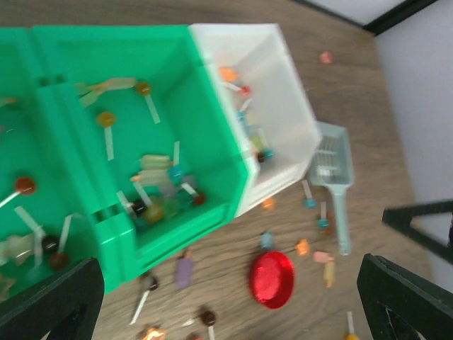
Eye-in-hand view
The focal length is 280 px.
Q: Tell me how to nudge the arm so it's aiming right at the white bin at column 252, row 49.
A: right by 0.027m; up by 0.066m
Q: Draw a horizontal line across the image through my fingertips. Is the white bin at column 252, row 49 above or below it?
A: above
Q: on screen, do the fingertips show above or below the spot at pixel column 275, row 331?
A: above
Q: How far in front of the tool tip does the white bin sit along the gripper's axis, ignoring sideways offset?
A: 0.289m
